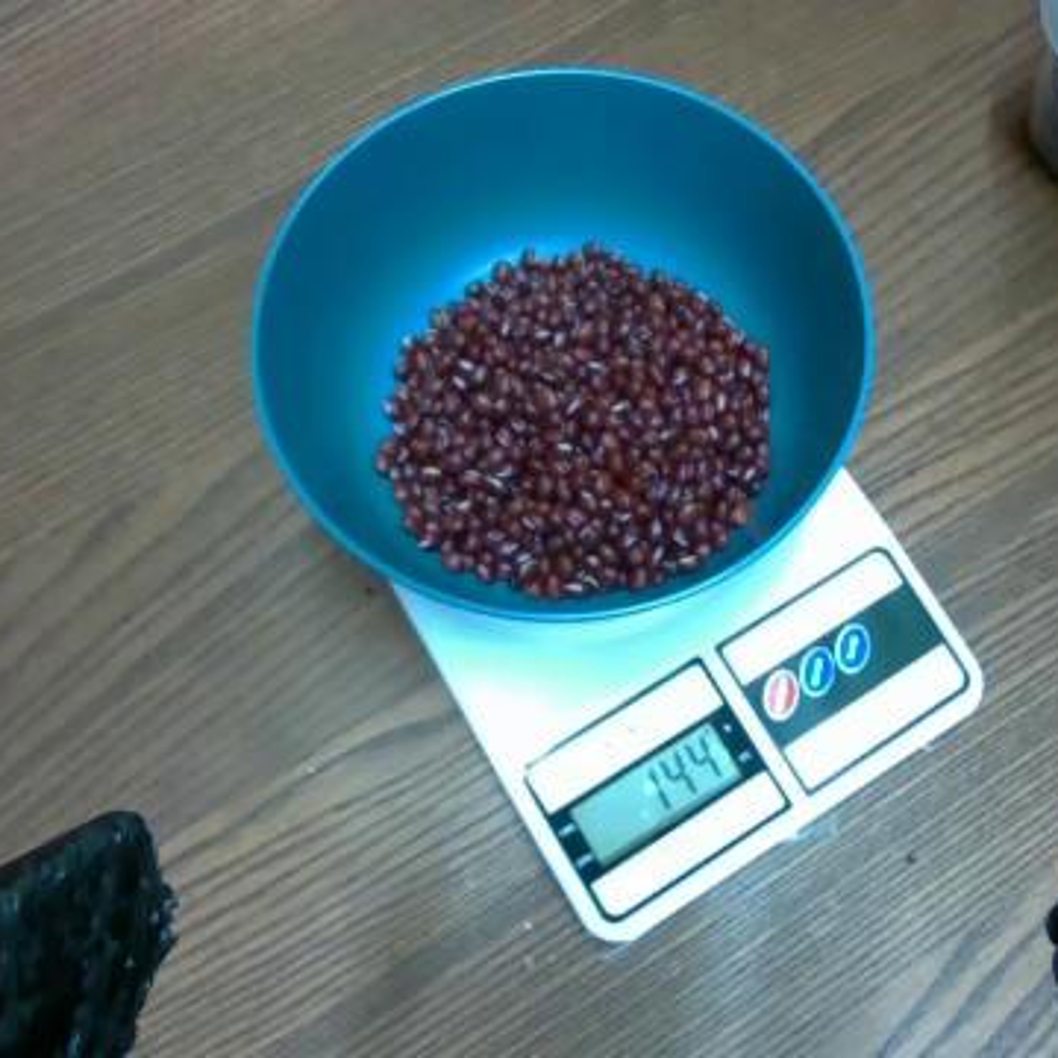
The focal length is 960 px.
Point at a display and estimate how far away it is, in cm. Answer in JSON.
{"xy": [650, 794], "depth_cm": 30.4}
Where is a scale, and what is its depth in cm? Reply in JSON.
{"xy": [683, 721], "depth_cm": 30.8}
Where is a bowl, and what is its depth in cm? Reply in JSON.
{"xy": [548, 160], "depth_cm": 30.9}
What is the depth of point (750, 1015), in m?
0.298
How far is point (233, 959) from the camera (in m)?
0.301
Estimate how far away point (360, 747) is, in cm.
32.3
